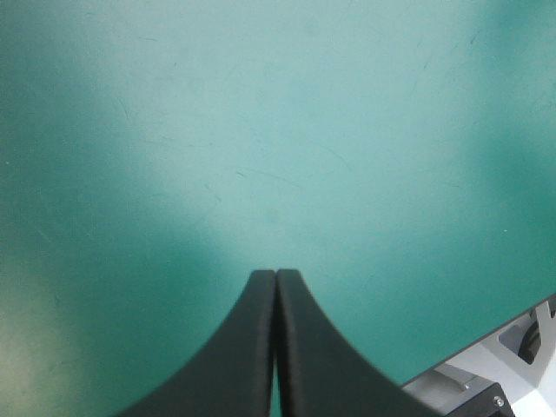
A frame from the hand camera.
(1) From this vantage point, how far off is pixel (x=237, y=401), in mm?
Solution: About 61 mm from the camera.
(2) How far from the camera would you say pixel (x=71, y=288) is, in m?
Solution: About 0.29 m.
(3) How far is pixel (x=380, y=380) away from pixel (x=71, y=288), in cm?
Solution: 28 cm
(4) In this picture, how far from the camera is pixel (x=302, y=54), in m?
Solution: 0.34 m, roughly.
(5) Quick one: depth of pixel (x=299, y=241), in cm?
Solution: I'd say 33 cm.
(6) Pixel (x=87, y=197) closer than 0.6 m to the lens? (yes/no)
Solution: Yes
